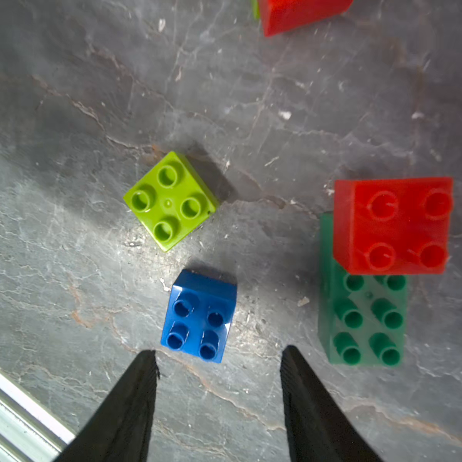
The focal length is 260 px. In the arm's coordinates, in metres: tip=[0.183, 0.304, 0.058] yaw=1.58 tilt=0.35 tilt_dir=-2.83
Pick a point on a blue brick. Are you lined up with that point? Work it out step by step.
Blue brick: at (200, 313)
Where the gripper would land: (224, 331)
Gap right in the image ≈ -0.012 m
Gap up in the image ≈ 0.007 m
Image right, in the arm's axes = (cos(yaw), sin(yaw)) = (cos(1.58), sin(1.58)) = (-0.009, 1.000)
Image up, in the arm's axes = (-sin(yaw), cos(yaw)) = (-1.000, -0.009)
Move = gap right * image right + gap up * image up = -0.012 * (-0.009, 1.000) + 0.007 * (-1.000, -0.009) = (-0.007, -0.012) m
Target = tip + move = (0.183, 0.304) + (-0.007, -0.012) = (0.176, 0.292) m
Distance to move = sqrt((-0.007)^2 + (-0.012)^2) = 0.014 m
Lined up (within 0.02 m)? 0.014 < 0.02, so yes
